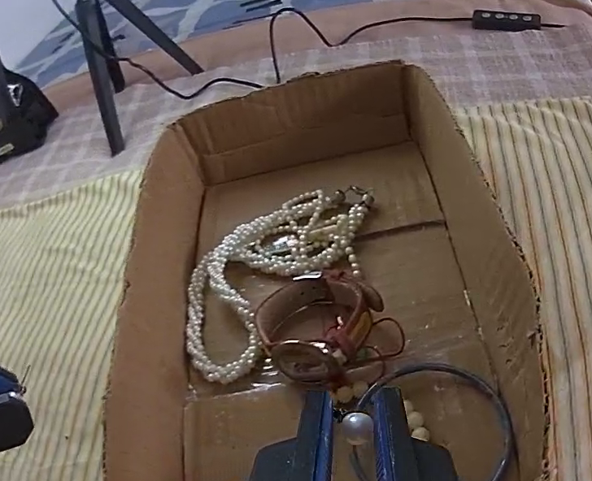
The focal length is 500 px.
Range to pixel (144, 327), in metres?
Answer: Roughly 0.237 metres from the viewpoint.
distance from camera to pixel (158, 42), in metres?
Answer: The depth is 0.478 metres.
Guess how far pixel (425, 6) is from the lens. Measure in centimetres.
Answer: 49.4 centimetres from the camera.
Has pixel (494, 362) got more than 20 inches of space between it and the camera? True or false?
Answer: False
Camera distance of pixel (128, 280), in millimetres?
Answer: I'd estimate 238 millimetres.
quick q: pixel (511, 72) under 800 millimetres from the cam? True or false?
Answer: True
